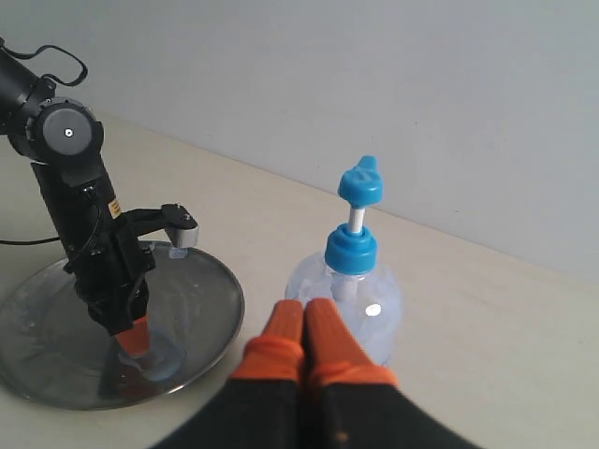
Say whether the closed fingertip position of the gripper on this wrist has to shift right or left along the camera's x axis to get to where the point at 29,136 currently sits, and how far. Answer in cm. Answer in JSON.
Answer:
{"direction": "left", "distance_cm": 19.7}

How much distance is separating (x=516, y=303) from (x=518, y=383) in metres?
0.141

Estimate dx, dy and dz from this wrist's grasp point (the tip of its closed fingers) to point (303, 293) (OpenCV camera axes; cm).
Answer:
(0.2, 2.8, 20.7)

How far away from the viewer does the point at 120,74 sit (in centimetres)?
101.6

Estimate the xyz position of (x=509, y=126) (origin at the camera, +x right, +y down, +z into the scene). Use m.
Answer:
(0.289, -0.109, 0.635)

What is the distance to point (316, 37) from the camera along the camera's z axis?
0.731 meters

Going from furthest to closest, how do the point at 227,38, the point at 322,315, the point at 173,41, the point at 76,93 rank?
the point at 76,93
the point at 173,41
the point at 227,38
the point at 322,315

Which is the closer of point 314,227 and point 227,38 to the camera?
point 314,227

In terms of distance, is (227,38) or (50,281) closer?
(50,281)

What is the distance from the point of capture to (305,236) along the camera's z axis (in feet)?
2.359

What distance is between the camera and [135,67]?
0.982 meters

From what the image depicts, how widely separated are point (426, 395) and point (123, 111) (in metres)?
0.893

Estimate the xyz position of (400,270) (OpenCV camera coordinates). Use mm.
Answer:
(145, 92, 658)

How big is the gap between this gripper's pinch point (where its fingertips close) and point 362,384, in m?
0.044

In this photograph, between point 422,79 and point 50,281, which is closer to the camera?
point 50,281

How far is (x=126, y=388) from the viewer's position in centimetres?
45.1

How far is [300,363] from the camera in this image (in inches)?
3.79

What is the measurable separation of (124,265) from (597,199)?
0.589 meters

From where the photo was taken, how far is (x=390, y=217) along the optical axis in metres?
0.787

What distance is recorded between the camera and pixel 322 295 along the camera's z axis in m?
0.323

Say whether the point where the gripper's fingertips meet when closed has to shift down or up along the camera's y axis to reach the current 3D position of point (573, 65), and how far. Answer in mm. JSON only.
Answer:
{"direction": "up", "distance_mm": 205}

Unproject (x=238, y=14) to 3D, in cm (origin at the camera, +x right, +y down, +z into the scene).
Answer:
(-10.2, -32.7, 79.1)

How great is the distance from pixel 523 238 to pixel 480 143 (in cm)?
15.9

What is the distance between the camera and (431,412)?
0.459 m

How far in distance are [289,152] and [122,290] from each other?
1.650ft

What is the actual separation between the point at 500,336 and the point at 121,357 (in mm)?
434

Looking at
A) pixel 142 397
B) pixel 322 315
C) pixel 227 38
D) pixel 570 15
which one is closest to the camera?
pixel 322 315
